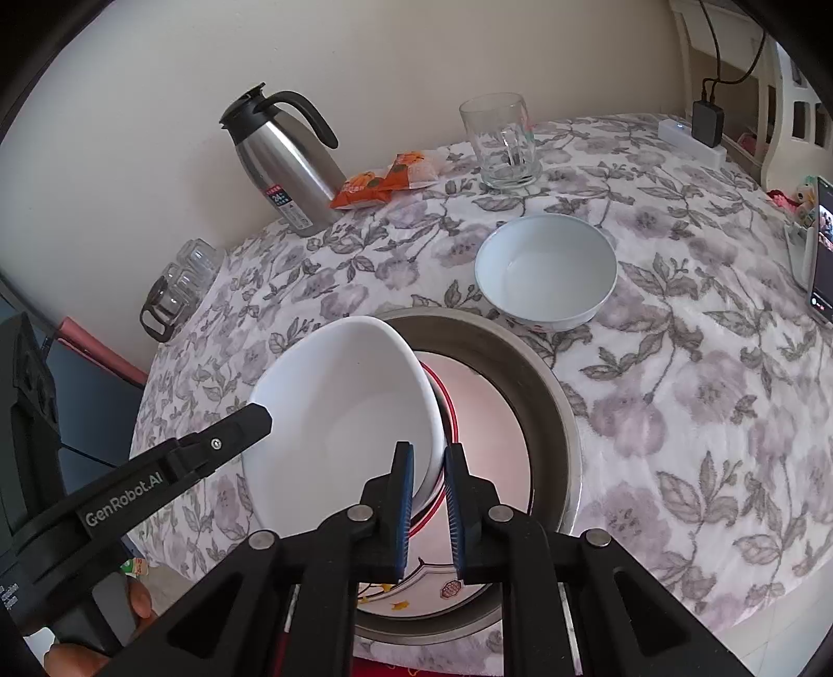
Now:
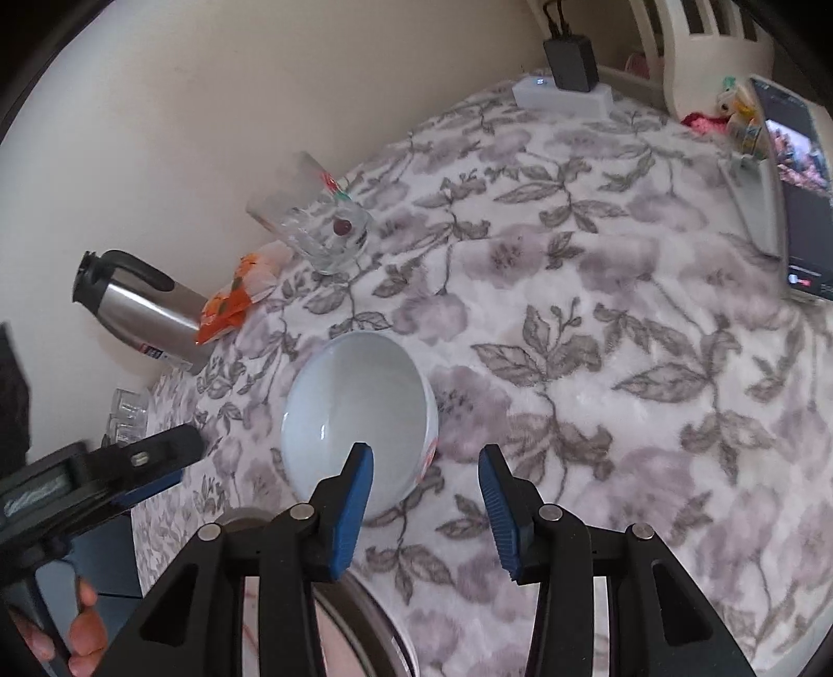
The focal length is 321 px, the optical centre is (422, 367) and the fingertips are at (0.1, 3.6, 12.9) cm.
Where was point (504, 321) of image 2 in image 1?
[641, 255]
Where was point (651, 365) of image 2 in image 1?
[725, 309]
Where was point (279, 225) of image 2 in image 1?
[476, 136]
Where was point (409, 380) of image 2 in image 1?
[604, 257]
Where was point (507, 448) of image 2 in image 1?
[640, 324]
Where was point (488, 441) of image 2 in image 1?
[627, 317]
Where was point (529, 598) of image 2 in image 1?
[643, 439]
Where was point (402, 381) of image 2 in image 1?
[597, 256]
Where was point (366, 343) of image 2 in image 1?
[570, 225]
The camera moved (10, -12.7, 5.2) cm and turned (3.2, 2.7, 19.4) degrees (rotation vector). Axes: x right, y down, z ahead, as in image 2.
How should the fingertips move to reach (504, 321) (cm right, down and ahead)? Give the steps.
Match in image 1: (641, 255)
Lens distortion: too large to triangulate
Depth by eye ≈ 20.8 cm
Right of the camera ≈ 5.5 cm
Down from the camera ≈ -3.1 cm
From the fingertips = (right, down, depth) - fingertips = (5.5, -3.1, 20.8) - (0.1, 3.6, 12.9) = (5.4, -6.7, 7.9) cm
Between the fingers? no
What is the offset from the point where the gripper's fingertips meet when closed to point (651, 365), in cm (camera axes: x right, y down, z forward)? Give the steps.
Match in image 1: (725, 309)
Lens distortion: too large to triangulate
Depth by eye ≈ 15.1 cm
Right of the camera ≈ 13.2 cm
Down from the camera ≈ -0.1 cm
From the fingertips = (right, down, depth) - fingertips = (13.2, -0.1, 15.1) - (0.1, 3.6, 12.9) = (13.1, -3.7, 2.2) cm
Between the fingers? no
